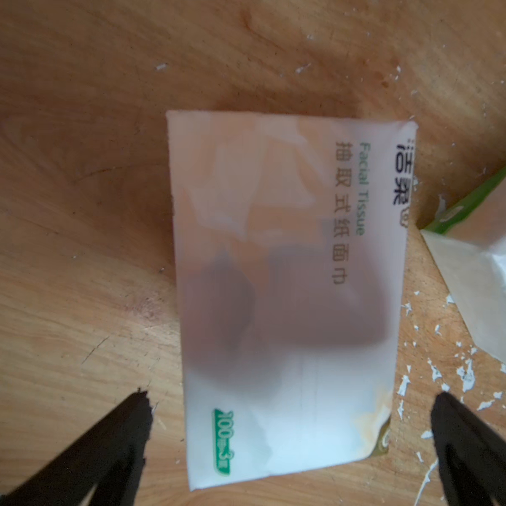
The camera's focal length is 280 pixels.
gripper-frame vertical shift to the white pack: 1.3 inches up
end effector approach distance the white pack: 0.8 inches
